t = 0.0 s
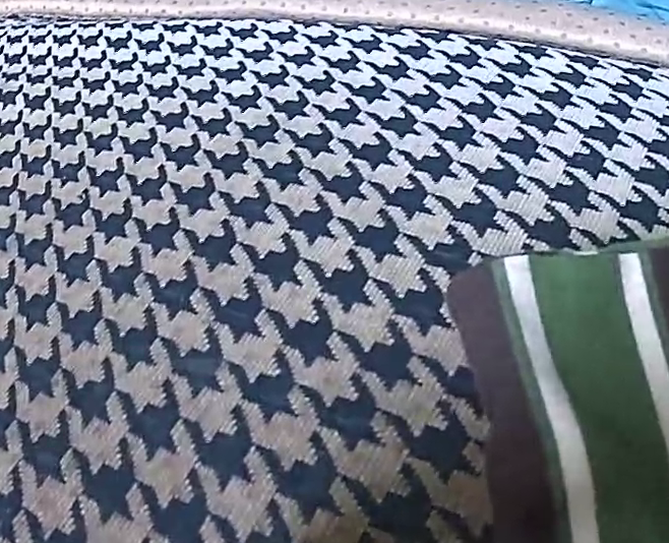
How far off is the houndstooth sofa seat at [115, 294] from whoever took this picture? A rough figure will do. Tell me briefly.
It's roughly 24 cm from the lens.
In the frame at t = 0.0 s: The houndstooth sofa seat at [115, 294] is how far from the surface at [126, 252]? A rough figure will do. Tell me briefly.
They're about 2 cm apart.
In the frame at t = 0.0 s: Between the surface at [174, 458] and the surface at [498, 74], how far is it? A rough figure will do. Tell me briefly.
Just about 22 cm.
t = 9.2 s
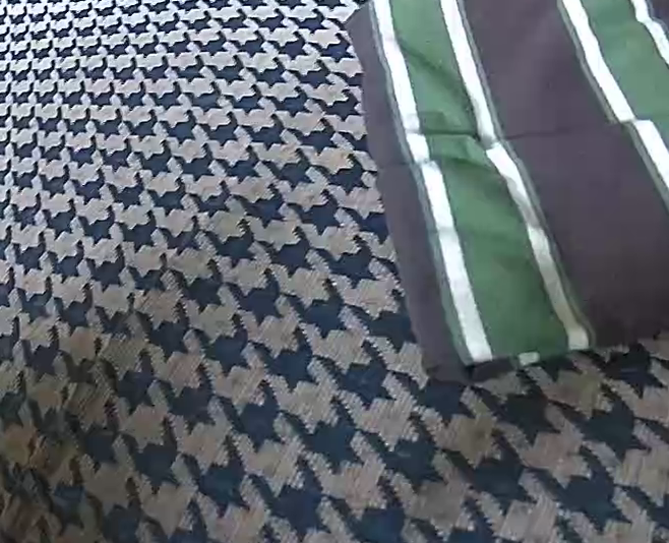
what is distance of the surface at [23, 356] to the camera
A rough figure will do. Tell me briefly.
26 cm or so.
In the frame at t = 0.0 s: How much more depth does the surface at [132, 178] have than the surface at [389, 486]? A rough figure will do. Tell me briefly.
About 12 cm.
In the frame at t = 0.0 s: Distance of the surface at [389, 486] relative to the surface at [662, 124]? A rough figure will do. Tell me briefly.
They're about 19 cm apart.
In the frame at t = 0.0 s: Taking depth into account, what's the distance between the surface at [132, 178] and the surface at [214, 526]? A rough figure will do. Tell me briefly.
About 16 cm.
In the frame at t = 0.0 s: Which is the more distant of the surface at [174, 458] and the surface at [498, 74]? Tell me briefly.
The surface at [498, 74].
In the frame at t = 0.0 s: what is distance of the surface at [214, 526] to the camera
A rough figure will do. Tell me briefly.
17 cm or so.
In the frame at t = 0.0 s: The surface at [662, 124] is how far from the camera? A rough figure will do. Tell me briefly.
I'd estimate 27 cm.
